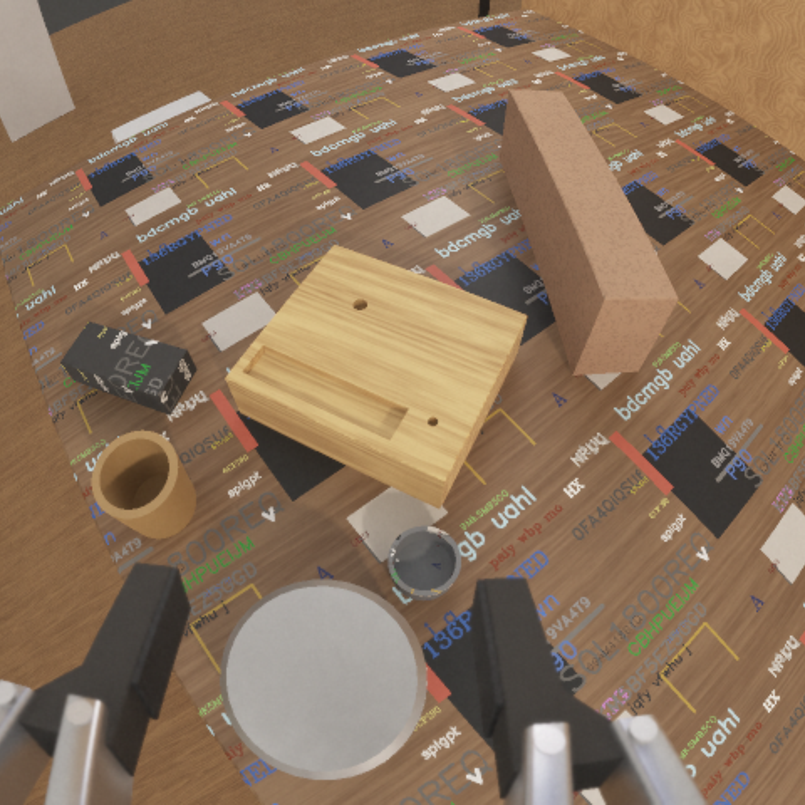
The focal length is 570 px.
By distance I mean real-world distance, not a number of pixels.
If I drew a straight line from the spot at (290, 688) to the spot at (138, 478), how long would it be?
~14.2 cm
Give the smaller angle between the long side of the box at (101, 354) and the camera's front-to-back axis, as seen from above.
~72°
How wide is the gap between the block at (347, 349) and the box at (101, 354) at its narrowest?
~3.9 cm
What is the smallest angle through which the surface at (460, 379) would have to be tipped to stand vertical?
~90°
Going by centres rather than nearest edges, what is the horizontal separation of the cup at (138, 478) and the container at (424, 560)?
~14.1 cm
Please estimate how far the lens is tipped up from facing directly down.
~32°
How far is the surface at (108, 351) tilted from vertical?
~90°
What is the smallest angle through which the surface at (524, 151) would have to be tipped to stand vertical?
~0°
